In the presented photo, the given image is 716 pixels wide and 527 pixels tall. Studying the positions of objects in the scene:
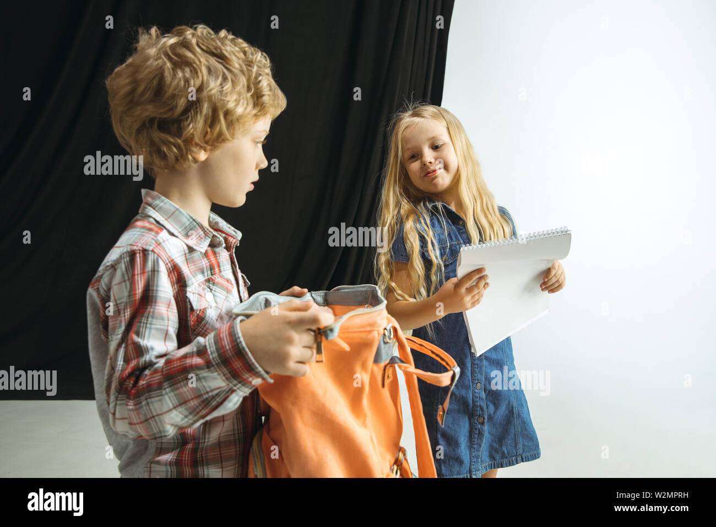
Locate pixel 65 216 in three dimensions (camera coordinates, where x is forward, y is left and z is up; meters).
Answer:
(2.60, 1.41, 0.23)

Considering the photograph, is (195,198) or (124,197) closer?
(195,198)

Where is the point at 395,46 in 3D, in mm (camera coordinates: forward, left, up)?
(2557, -180, 1032)

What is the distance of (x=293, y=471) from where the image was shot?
2.03 ft

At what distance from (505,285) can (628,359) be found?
1.94 m

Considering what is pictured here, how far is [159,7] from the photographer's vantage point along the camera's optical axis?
2.51m

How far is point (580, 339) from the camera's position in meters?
2.70

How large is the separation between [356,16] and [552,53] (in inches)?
39.7

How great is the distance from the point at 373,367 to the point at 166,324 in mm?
264

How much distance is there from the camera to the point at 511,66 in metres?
2.70

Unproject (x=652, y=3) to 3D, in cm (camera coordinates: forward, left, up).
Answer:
(271, -149, 132)

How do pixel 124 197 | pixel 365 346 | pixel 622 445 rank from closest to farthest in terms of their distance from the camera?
1. pixel 365 346
2. pixel 622 445
3. pixel 124 197

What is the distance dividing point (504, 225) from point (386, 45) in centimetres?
158

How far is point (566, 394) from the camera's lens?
244 centimetres

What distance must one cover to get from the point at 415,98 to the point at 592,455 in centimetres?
174

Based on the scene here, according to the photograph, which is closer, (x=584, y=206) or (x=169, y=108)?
(x=169, y=108)

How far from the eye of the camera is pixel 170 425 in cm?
56

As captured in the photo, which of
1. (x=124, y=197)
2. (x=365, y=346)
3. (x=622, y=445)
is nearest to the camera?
(x=365, y=346)

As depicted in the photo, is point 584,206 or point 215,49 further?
point 584,206

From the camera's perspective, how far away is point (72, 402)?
2336mm

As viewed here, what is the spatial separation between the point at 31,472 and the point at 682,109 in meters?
3.20

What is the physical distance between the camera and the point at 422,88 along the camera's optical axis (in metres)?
2.63

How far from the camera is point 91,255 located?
2.60 metres
